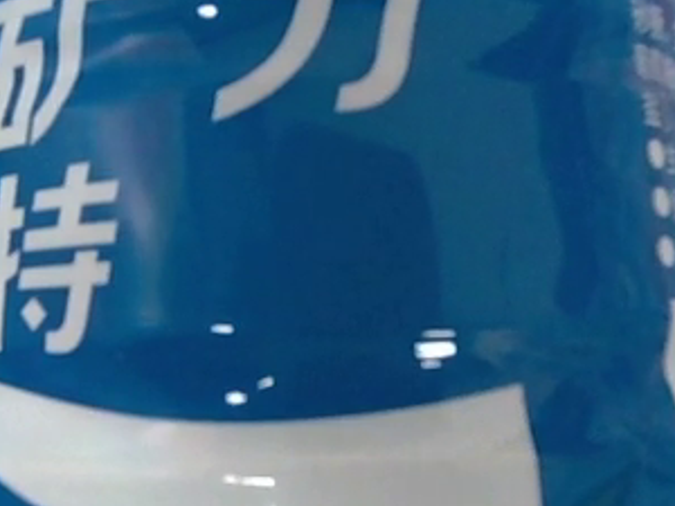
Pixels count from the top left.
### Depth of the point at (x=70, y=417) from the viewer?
~2.4 inches.

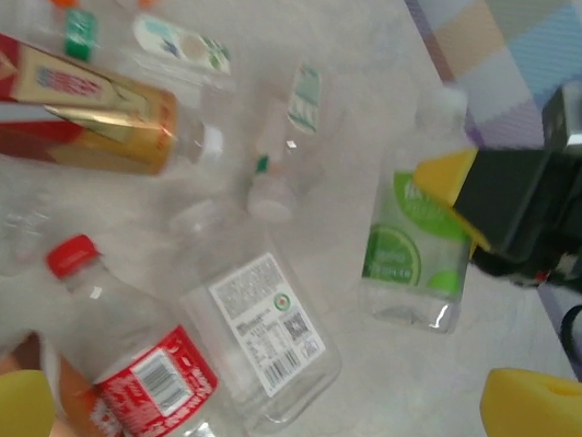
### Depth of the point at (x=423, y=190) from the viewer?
~10.5 inches.

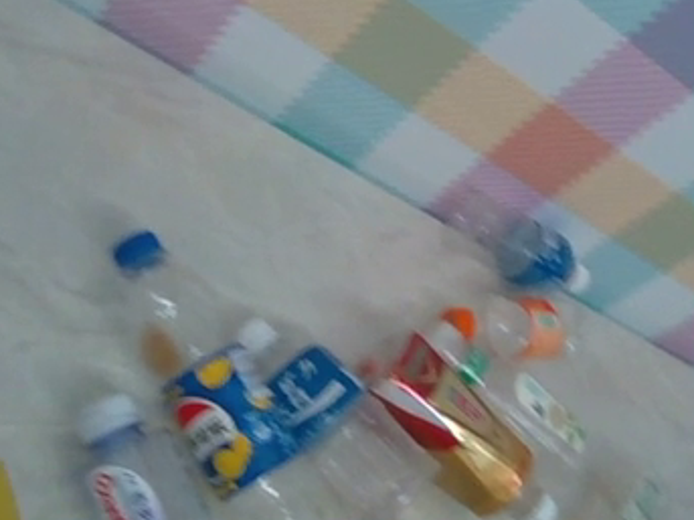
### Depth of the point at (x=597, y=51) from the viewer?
~25.1 inches.

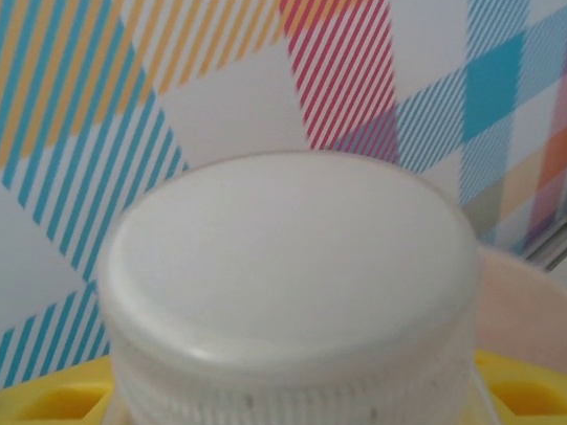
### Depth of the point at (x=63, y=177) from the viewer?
~8.4 inches.

